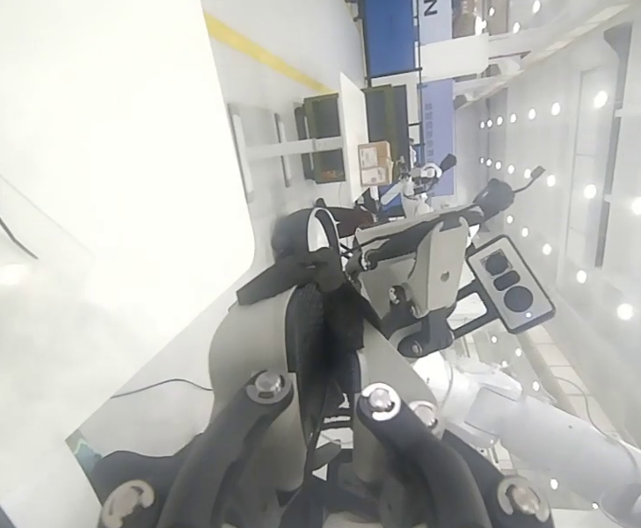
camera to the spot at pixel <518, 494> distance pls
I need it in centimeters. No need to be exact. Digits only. 7
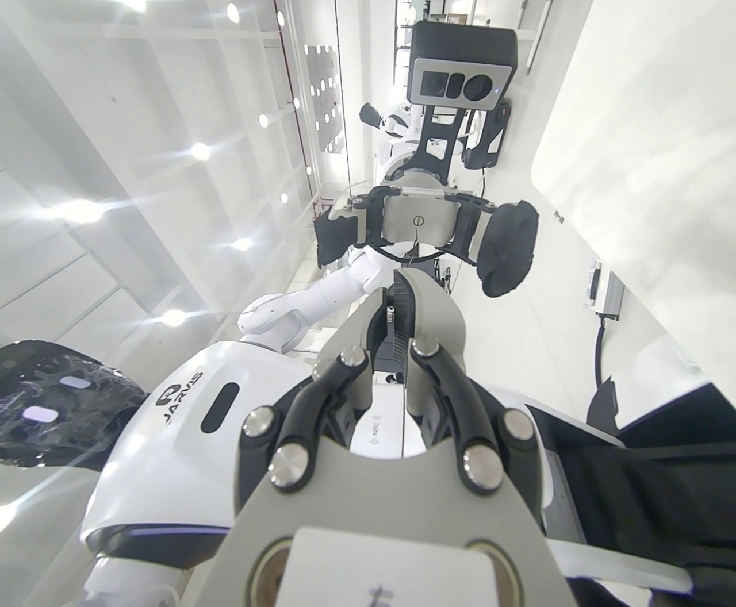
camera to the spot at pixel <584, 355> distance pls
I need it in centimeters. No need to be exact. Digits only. 130
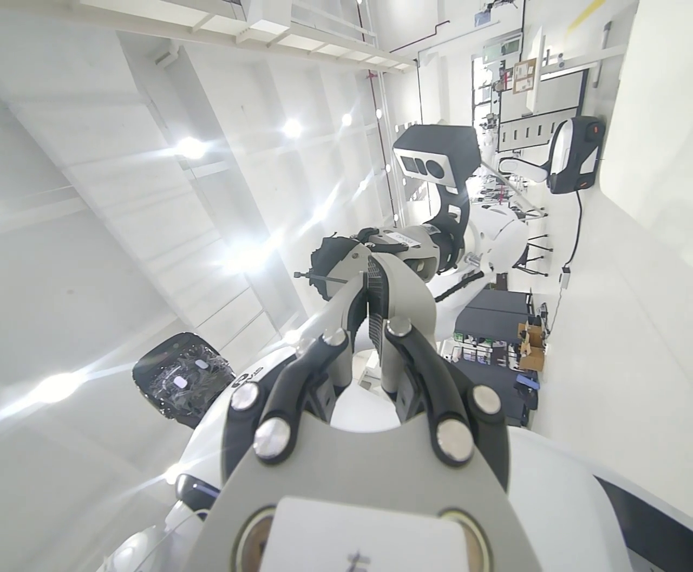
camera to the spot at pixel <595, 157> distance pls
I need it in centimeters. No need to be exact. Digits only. 224
